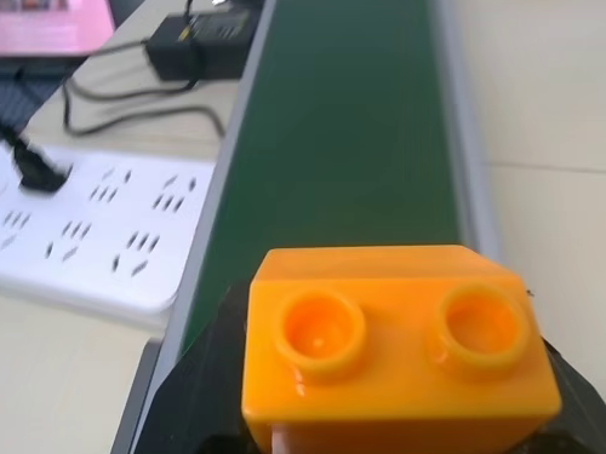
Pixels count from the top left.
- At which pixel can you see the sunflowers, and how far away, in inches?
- This photo doesn't show any sunflowers.
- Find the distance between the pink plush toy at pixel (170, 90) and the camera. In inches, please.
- I can't find the pink plush toy in this picture.
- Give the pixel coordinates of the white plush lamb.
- I can't answer that: there isn't a white plush lamb in the photo.
- closer one? pixel (57, 304) / pixel (230, 16)
- pixel (57, 304)
